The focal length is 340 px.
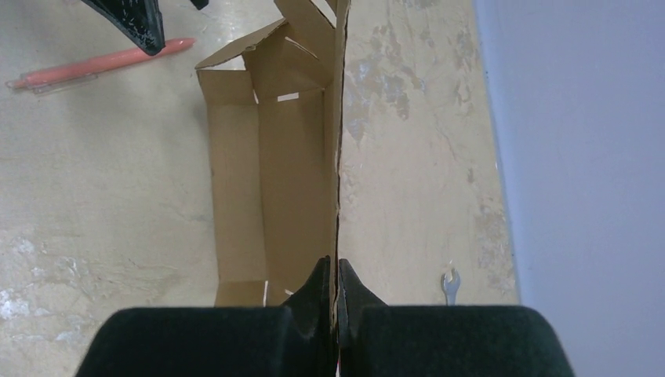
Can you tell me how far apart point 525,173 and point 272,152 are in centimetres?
47.1

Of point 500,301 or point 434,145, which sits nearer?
point 434,145

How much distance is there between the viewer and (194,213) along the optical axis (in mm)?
328

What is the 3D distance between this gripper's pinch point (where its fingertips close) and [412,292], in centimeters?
34.9

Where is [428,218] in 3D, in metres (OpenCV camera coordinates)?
(0.127, 0.037, 0.482)

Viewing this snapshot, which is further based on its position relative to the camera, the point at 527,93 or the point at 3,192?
the point at 527,93

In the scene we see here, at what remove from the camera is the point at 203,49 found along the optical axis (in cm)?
33.5

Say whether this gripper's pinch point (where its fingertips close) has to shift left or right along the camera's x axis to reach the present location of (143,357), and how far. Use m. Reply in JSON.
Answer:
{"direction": "left", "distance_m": 0.016}

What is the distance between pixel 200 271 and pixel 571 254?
54.6cm

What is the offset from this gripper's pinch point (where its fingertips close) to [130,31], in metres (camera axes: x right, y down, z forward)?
(-0.122, -0.132, 0.055)

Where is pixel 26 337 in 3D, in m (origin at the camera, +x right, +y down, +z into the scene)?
(-0.244, 0.113, 0.264)

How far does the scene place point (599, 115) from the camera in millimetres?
467

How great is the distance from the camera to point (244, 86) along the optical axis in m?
0.280

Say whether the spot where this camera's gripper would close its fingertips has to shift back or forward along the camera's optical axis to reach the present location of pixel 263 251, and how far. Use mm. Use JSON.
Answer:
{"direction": "forward", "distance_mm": 160}

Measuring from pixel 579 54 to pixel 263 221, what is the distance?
1.610 ft

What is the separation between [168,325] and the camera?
34 millimetres

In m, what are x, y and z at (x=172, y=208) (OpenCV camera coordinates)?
(-0.156, 0.015, 0.318)

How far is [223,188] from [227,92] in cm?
8.3

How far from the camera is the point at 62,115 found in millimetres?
278

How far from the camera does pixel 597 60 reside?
45.5cm

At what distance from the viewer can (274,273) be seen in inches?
11.68

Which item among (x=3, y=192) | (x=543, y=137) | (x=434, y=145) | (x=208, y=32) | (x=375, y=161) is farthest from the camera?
(x=543, y=137)

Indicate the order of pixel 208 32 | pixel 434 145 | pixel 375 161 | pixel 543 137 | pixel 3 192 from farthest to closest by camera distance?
pixel 543 137, pixel 434 145, pixel 375 161, pixel 208 32, pixel 3 192

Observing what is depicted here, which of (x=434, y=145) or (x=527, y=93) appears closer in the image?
(x=434, y=145)

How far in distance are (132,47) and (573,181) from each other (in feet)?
1.941

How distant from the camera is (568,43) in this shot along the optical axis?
18.90 inches

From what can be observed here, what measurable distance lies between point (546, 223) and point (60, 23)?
66.6cm
